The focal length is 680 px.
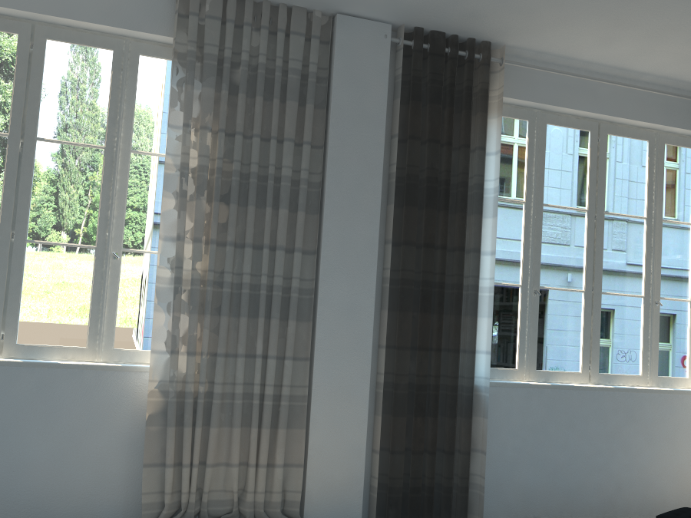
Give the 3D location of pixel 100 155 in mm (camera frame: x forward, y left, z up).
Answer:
(4080, 1476, 623)

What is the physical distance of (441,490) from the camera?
4433mm

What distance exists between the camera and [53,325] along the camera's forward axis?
3.93 m

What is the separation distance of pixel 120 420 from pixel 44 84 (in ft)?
6.66

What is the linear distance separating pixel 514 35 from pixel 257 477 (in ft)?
10.8

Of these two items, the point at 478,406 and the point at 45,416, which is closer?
the point at 45,416

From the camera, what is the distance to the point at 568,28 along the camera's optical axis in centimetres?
444

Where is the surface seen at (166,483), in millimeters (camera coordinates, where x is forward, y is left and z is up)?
(3813, 1013, -1272)

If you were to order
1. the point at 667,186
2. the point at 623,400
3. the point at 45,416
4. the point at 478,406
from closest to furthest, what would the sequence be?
1. the point at 45,416
2. the point at 478,406
3. the point at 623,400
4. the point at 667,186

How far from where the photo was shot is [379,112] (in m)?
4.42

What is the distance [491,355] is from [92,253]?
2.74 m

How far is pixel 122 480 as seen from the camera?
12.7 feet

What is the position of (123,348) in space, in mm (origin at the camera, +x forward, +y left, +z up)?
(4037, 1331, -538)

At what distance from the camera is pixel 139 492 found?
3.91m

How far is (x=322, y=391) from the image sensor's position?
13.7ft

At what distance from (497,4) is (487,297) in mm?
1859

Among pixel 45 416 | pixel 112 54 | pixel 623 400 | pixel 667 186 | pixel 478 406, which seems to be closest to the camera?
pixel 45 416

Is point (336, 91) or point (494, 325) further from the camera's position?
point (494, 325)

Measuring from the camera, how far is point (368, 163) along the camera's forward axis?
4373 millimetres

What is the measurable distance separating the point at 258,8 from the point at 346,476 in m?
2.98

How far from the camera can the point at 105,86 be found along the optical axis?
412cm

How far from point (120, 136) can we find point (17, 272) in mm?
1002
